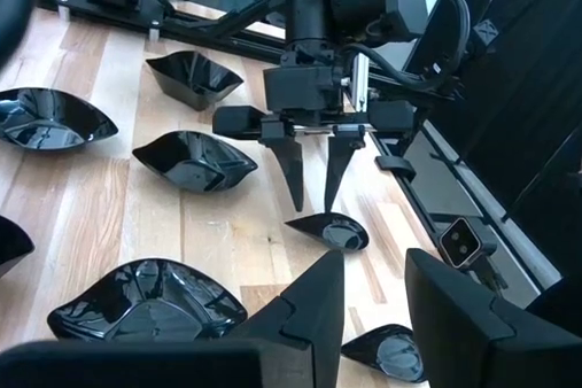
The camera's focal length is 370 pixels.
If the glossy black teardrop plate near 201,164 were picked up and set down at the glossy black teardrop-shaped mini plate near 38,118, which way would it have moved across the image: left or right?

left

Moving the gripper 20 centimetres ahead, are its fingertips left short of the glossy black teardrop-shaped mini plate near 38,118?

Yes

Considering only vertical motion in the image, which direction moves the gripper away from the glossy black teardrop-shaped mini plate near 38,118?

down

